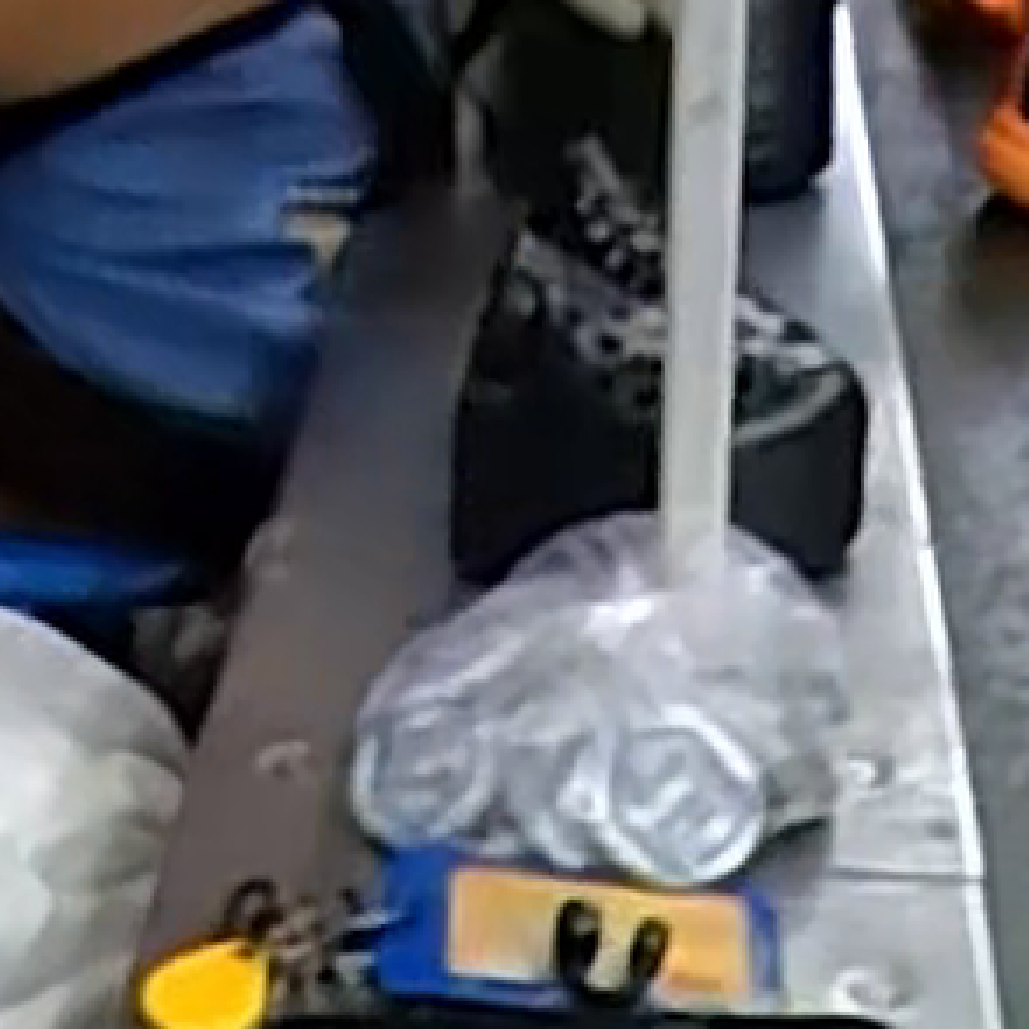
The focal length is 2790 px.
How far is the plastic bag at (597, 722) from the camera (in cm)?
83.3
